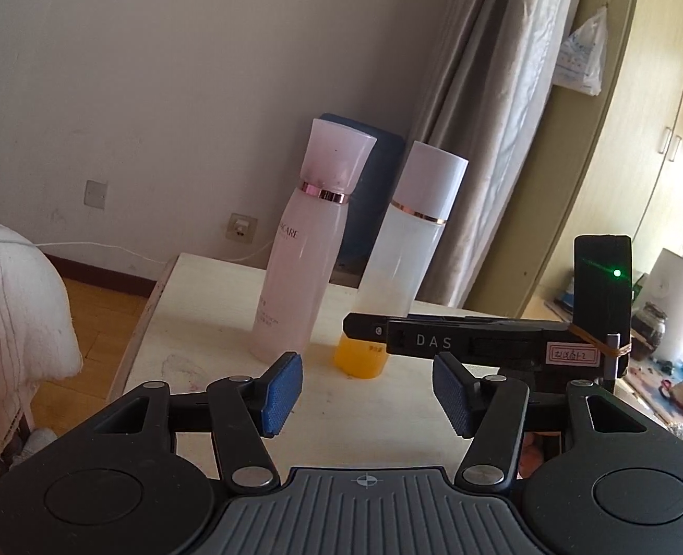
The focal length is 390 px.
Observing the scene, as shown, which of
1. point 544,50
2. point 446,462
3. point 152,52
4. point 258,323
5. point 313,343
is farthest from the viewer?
point 152,52

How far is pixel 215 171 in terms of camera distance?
1130mm

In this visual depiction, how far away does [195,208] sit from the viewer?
116.8 centimetres

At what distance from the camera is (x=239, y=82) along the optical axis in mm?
1028

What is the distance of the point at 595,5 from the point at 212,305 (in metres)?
1.292

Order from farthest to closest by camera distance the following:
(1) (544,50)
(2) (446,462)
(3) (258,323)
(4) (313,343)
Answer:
(1) (544,50)
(4) (313,343)
(3) (258,323)
(2) (446,462)

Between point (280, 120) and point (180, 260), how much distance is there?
83.8 centimetres

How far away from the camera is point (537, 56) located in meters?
0.659

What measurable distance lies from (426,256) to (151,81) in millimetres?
1116

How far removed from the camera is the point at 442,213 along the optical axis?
25.3 cm

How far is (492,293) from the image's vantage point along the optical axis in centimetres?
115.1

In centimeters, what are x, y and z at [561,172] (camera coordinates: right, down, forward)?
(60.4, -29.3, 93.9)

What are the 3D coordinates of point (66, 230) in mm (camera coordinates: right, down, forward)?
(-961, -159, 1113)

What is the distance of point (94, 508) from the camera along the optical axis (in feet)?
0.155

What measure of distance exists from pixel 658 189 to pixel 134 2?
1.742 m

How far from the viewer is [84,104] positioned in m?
0.959

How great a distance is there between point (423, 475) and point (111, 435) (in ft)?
0.208

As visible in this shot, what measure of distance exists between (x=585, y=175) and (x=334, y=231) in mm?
916

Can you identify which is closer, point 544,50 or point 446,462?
point 446,462

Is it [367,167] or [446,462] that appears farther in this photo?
[367,167]

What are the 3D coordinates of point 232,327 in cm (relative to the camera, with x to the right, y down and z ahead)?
(-8.8, 4.0, 30.8)

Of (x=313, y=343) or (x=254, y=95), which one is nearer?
(x=313, y=343)

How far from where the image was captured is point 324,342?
332 millimetres
